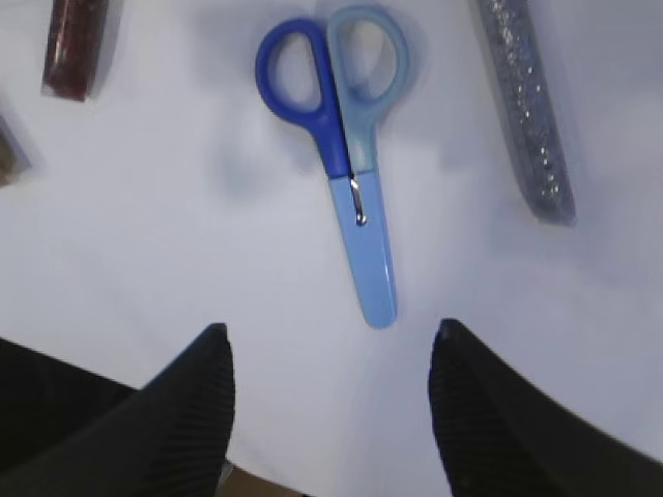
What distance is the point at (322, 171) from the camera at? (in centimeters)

approx. 19.6 cm

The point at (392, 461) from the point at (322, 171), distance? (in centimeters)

approx. 15.0 cm

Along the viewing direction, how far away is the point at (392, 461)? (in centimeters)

approx. 25.0 cm

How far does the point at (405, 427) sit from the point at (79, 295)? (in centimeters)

approx. 15.9 cm

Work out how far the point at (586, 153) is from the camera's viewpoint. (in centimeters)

approx. 18.7 cm

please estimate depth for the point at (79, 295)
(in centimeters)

approx. 22.3 cm

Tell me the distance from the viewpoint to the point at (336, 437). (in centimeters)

approx. 24.6 cm

